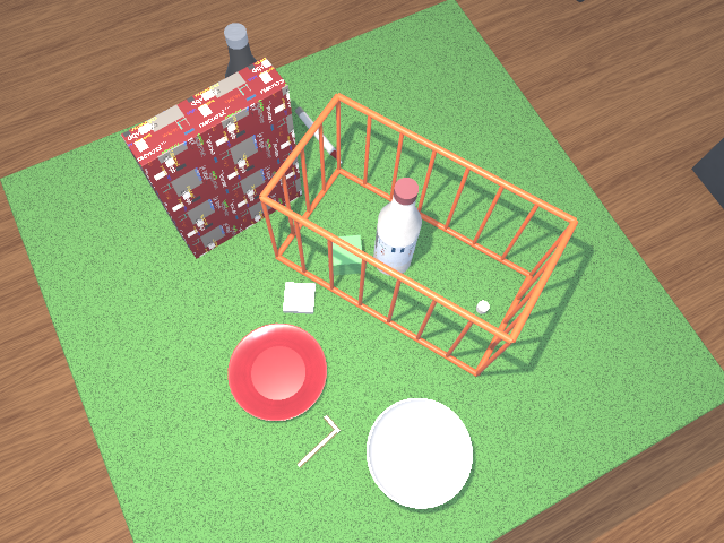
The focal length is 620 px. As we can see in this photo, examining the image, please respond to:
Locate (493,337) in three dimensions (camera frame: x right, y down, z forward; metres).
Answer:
(0.197, 0.099, 0.930)

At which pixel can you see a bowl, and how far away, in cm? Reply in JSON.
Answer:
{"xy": [419, 453], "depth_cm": 87.3}

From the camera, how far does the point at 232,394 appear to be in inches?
34.62

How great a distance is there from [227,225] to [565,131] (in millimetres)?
1223

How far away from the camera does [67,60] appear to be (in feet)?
6.047

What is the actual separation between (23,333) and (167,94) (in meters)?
0.772

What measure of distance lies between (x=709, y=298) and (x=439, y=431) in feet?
3.677

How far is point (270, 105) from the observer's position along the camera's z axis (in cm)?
76.0

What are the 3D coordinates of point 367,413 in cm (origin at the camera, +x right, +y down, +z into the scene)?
(0.7, 20.4, 89.4)

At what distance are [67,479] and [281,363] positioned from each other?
0.841 meters

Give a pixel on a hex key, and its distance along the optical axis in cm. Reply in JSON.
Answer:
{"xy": [321, 442], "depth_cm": 87.1}

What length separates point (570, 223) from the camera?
30.73 inches

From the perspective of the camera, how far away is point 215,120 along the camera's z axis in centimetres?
72.7

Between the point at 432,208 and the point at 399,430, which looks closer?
the point at 399,430

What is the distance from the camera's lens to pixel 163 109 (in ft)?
5.885

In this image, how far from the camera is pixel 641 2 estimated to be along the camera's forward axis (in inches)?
78.30

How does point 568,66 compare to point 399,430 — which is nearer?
point 399,430

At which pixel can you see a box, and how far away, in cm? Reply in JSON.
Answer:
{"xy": [220, 155], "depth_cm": 78.0}

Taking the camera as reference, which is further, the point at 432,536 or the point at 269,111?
the point at 432,536

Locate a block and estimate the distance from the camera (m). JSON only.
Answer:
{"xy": [346, 259], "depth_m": 0.927}

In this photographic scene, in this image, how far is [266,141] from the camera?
819 mm
